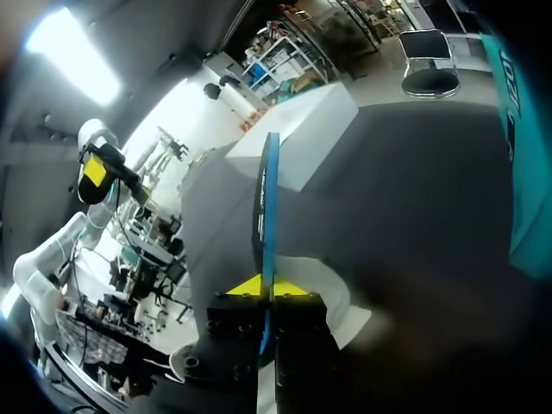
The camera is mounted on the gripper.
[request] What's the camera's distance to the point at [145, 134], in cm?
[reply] 332.2
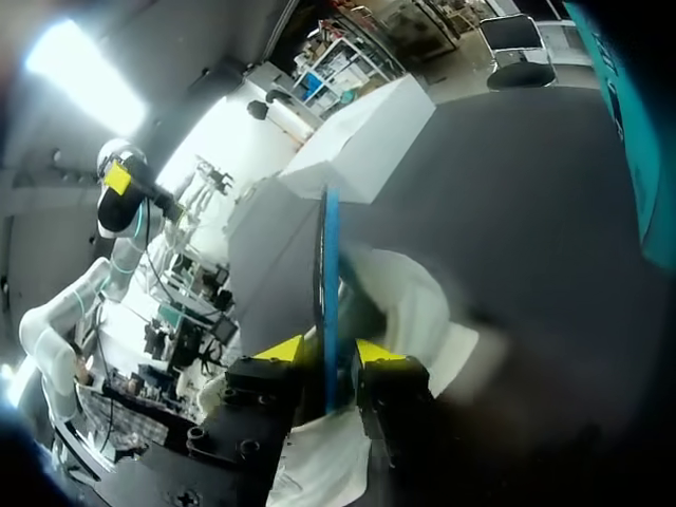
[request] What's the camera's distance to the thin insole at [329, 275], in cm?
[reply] 10.2
